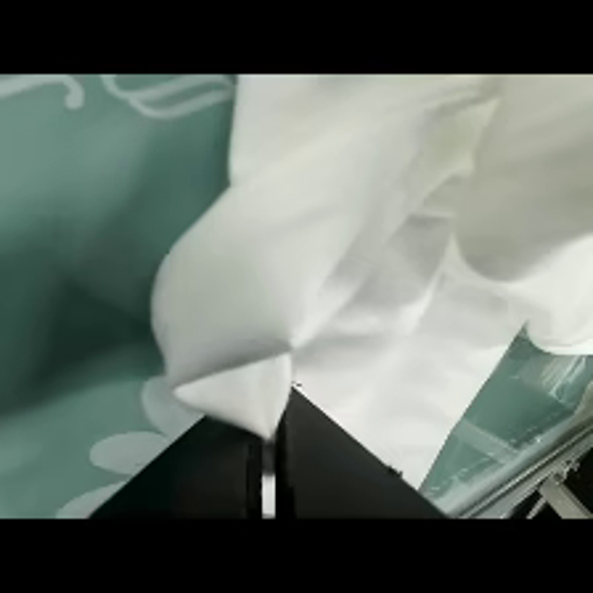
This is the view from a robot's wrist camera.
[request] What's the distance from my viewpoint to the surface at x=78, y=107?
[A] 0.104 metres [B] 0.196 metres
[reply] [A]
